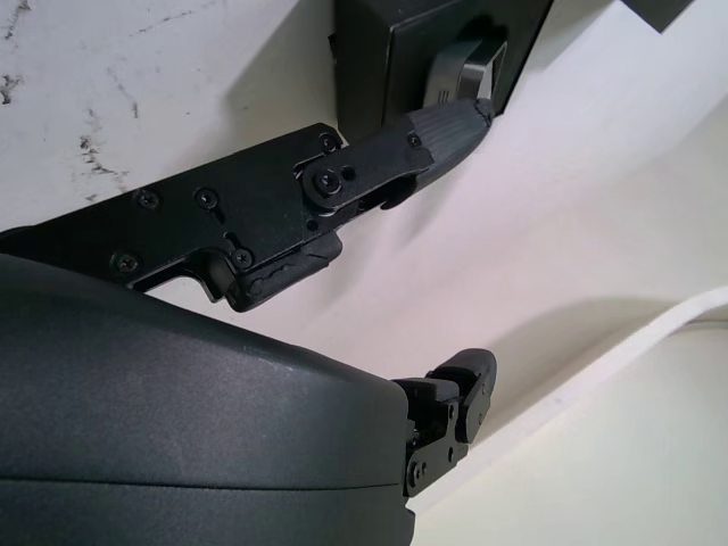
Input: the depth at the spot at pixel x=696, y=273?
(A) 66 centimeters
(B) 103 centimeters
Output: B
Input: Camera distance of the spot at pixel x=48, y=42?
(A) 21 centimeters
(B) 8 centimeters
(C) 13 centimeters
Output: C
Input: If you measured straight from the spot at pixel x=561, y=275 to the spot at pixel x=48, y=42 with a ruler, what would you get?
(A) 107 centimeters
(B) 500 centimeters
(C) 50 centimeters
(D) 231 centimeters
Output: A
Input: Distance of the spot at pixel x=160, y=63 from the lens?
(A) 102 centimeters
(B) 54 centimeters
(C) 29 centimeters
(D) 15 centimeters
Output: D
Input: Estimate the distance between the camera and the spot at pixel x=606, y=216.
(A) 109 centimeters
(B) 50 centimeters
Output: A
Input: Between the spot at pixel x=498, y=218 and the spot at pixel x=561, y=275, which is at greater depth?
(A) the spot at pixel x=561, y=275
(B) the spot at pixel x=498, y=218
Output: A
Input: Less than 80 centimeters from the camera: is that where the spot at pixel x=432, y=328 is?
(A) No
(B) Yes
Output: A
